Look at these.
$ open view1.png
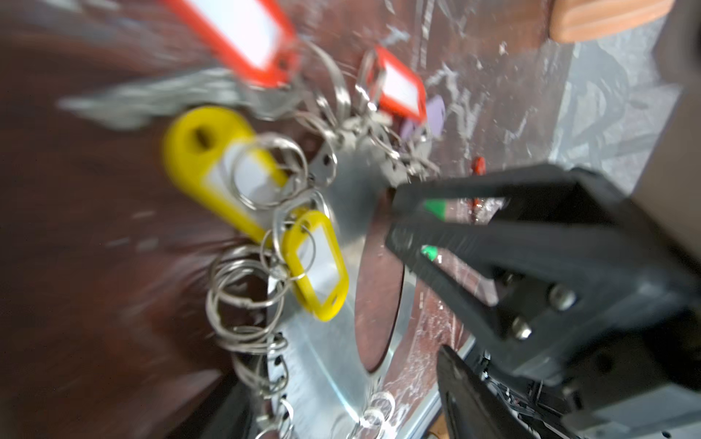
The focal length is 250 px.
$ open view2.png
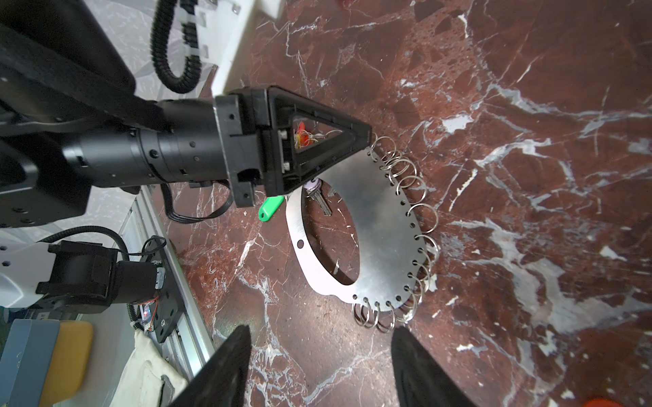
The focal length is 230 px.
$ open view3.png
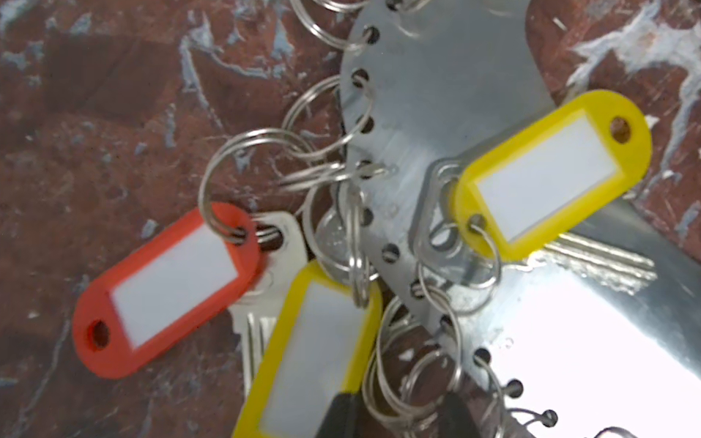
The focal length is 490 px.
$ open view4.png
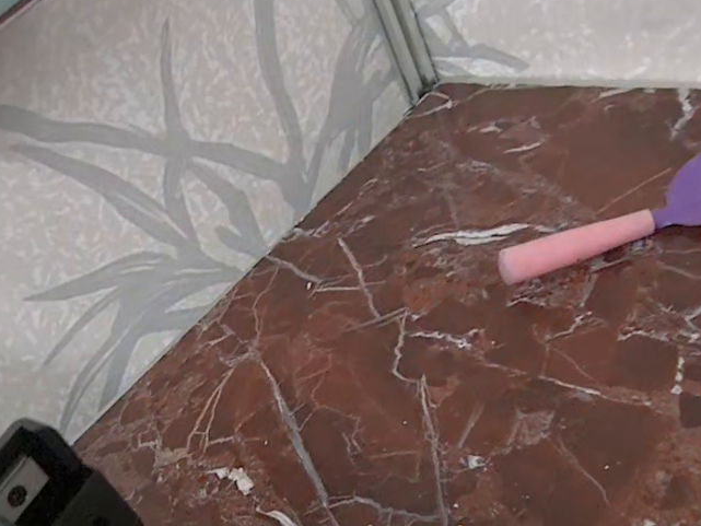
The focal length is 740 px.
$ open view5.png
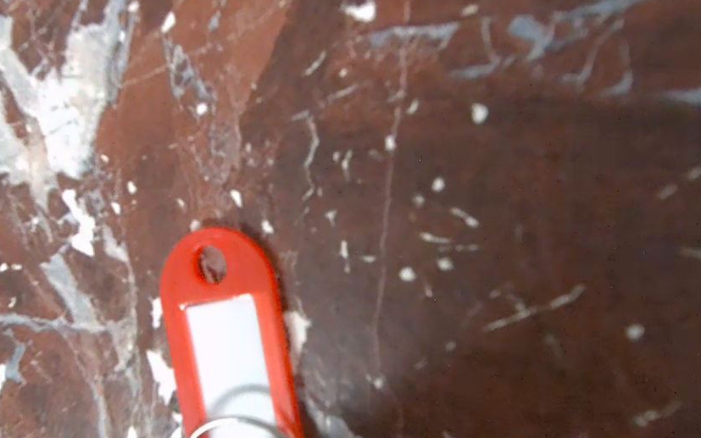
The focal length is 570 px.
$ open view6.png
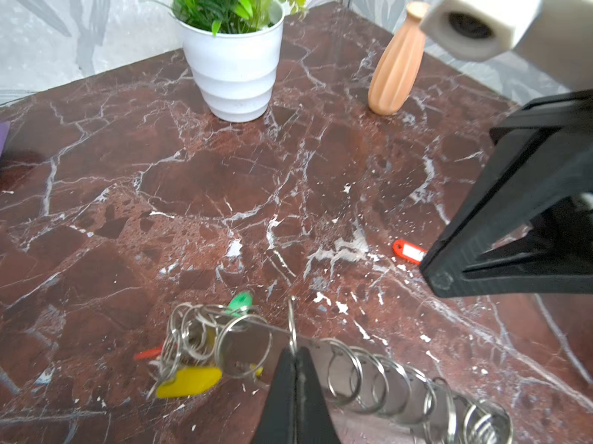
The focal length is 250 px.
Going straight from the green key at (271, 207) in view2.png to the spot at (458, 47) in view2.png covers 24.5 cm.
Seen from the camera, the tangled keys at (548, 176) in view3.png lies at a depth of 10.3 cm.
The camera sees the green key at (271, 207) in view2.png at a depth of 29.2 cm.
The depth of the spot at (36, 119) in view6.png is 33.0 cm.
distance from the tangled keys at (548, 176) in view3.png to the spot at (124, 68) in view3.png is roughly 10.3 cm
